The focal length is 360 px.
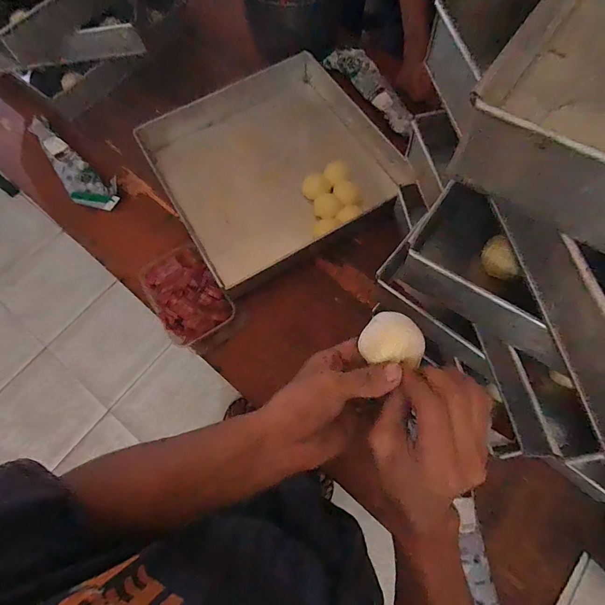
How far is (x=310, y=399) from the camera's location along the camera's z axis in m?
0.257

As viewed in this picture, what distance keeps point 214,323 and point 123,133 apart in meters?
0.515

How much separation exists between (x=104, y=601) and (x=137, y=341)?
4.658ft

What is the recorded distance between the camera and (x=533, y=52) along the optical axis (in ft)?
0.968

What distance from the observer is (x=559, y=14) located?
30.6 centimetres

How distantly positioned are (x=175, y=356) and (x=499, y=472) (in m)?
1.227

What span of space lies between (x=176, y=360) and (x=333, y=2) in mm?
1250

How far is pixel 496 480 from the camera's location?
0.539 meters

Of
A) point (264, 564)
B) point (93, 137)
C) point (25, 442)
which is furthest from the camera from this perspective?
point (25, 442)

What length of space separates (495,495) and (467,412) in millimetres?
409

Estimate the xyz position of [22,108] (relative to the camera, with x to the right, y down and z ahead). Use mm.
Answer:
(-646, -447, 839)

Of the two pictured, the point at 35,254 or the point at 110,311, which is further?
the point at 35,254

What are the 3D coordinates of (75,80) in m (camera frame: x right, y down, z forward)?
(-0.510, -0.498, 0.818)

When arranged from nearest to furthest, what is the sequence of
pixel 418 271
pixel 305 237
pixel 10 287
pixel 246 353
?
pixel 418 271 → pixel 246 353 → pixel 305 237 → pixel 10 287

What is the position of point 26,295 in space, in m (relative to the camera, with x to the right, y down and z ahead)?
(-1.285, -0.031, 1.694)

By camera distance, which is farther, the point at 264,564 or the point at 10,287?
the point at 10,287

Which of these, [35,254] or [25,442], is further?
[35,254]

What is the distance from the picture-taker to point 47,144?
2.524ft

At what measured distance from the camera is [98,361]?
1.492 meters

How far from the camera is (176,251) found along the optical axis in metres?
0.653

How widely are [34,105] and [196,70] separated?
413 millimetres

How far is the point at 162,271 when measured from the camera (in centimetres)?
64.2

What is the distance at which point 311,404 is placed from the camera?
0.837 ft
